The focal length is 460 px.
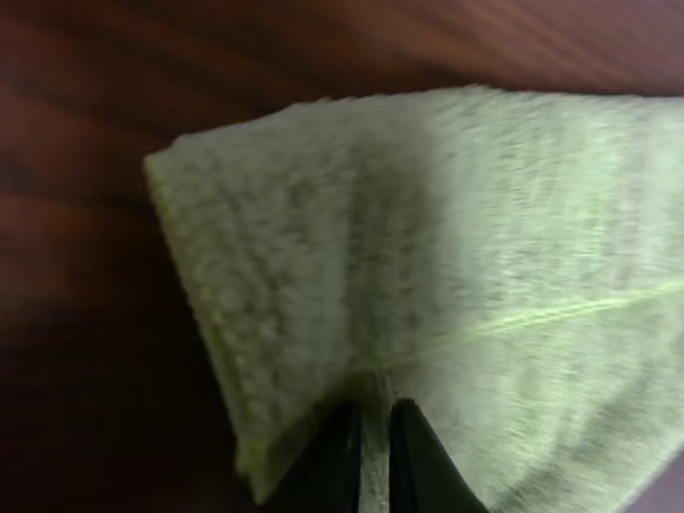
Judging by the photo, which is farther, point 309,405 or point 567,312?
point 567,312

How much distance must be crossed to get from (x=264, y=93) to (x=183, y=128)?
0.018 meters

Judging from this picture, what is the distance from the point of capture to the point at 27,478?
0.245ft

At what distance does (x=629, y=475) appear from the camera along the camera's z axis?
0.458 ft

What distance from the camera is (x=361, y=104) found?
0.101m

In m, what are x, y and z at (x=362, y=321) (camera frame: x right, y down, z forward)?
(0.004, 0.014, 0.098)

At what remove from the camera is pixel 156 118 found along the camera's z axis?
0.084 meters

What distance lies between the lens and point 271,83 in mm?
94

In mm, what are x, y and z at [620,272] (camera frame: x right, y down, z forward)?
(90, 5, 144)

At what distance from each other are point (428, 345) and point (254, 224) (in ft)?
0.161

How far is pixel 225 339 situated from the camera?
0.083 meters

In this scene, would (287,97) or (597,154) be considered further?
(597,154)

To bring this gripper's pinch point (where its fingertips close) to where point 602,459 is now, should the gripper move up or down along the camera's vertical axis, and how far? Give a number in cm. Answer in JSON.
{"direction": "down", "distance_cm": 2.8}

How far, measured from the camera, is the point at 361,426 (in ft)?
0.296

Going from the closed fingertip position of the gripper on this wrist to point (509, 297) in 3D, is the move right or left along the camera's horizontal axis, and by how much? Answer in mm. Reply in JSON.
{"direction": "right", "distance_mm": 39}

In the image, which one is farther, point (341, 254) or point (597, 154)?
point (597, 154)

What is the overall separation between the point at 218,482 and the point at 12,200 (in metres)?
0.060

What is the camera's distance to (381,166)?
9.8 cm

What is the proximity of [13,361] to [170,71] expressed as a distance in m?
0.054

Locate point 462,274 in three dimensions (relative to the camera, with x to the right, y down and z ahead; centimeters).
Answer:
(2.9, 0.4, 11.1)

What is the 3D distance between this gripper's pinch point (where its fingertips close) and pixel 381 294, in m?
0.026

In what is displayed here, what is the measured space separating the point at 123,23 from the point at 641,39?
0.178 metres

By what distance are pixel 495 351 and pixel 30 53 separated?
0.112 metres

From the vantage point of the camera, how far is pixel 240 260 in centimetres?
8.5

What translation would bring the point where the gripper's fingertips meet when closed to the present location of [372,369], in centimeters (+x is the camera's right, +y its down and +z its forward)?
(0.1, -1.0, 0.4)
